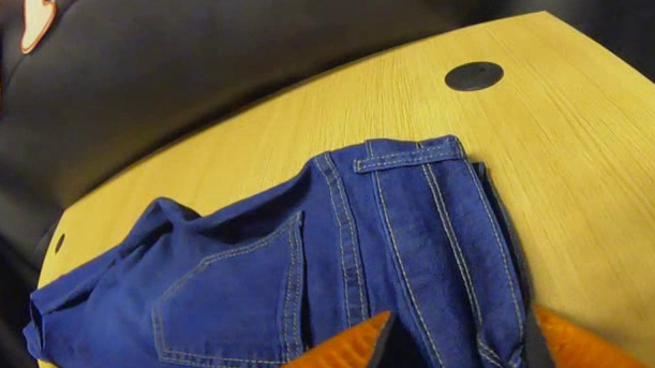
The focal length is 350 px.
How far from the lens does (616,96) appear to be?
0.190m

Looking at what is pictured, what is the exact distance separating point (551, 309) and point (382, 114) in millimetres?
234

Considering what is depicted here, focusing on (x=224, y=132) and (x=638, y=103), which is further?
(x=224, y=132)

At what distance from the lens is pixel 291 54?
15.83 inches

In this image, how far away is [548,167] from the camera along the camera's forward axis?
18.2cm

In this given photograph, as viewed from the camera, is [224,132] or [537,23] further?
[224,132]

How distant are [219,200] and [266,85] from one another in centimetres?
19.5

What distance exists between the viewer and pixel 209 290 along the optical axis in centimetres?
20.0

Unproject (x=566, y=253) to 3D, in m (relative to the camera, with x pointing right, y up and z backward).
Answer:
(0.118, -0.043, -0.140)

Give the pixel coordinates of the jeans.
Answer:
(249, 286)

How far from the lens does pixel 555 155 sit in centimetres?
18.6

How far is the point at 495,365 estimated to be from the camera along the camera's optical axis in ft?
0.364

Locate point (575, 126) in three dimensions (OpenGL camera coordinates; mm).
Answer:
(172, 48, -194)

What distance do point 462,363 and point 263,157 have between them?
27.8cm

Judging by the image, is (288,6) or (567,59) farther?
(288,6)

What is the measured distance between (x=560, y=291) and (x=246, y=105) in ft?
1.432

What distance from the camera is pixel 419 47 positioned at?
14.38 inches

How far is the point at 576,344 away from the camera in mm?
82
